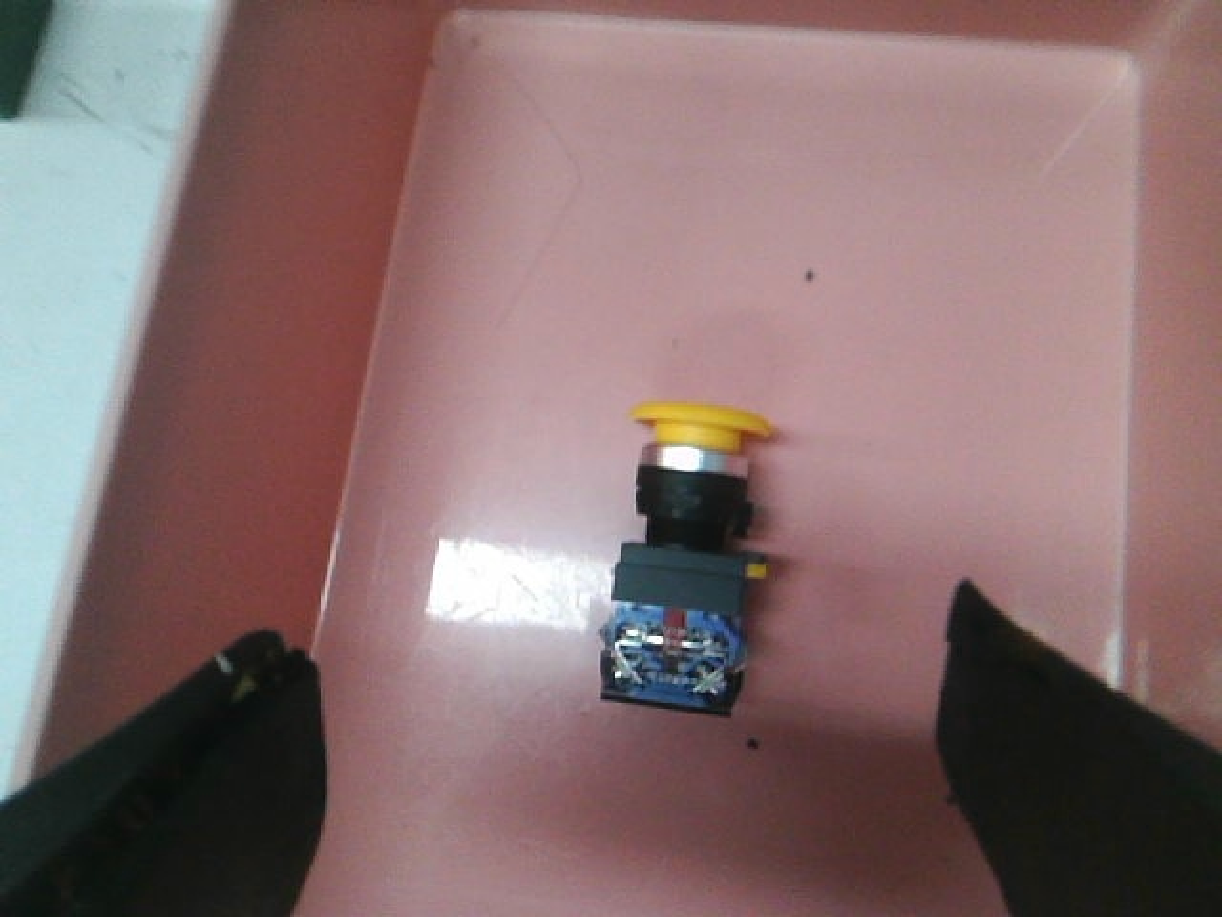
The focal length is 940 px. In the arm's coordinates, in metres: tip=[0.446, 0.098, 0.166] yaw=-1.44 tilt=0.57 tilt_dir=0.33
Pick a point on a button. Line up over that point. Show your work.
Button: pixel (688, 575)
Spot straight below the gripper: (686, 659)
Error right in the image ≈ 0.001 m
Error up in the image ≈ 0.019 m
Image right, in the arm's axes = (cos(yaw), sin(yaw)) = (cos(-1.44), sin(-1.44)) = (0.130, -0.991)
Image up, in the arm's axes = (-sin(yaw), cos(yaw)) = (0.991, 0.130)
Move = error right × image right + error up × image up = 0.001 × (0.130, -0.991) + 0.019 × (0.991, 0.130) = (0.019, 0.001) m
New position = tip + move = (0.446, 0.098) + (0.019, 0.001) = (0.465, 0.099) m
Distance to move = √(0.019² + 0.001²) = 0.019 m
Lined up before moving (within 0.02 m)? 0.019 < 0.02, so yes
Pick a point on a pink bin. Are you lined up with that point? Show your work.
Pink bin: pixel (860, 251)
Spot straight below the gripper: (686, 659)
Error right in the image ≈ 0.053 m
Error up in the image ≈ 0.111 m
Image right, in the arm's axes = (cos(yaw), sin(yaw)) = (cos(-1.44), sin(-1.44)) = (0.130, -0.991)
Image up, in the arm's axes = (-sin(yaw), cos(yaw)) = (0.991, 0.130)
Move = error right × image right + error up × image up = 0.053 × (0.130, -0.991) + 0.111 × (0.991, 0.130) = (0.117, -0.038) m
New position = tip + move = (0.446, 0.098) + (0.117, -0.038) = (0.563, 0.060) m
Distance to move = √(0.117² + (-0.038)²) = 0.123 m
Lined up (within 0.02 m)? 0.123 ≥ 0.02, so no
